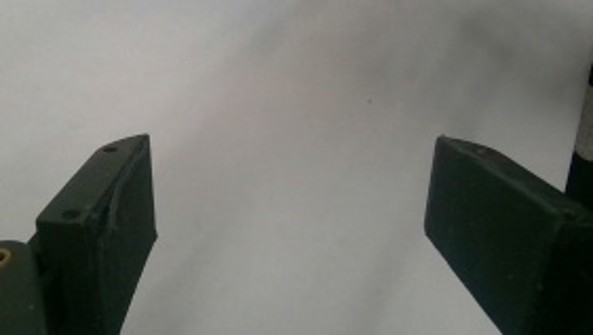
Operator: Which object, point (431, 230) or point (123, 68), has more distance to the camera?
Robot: Point (123, 68).
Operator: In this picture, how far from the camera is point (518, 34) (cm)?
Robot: 32.0 centimeters.
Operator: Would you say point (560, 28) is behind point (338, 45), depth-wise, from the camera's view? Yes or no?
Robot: Yes.
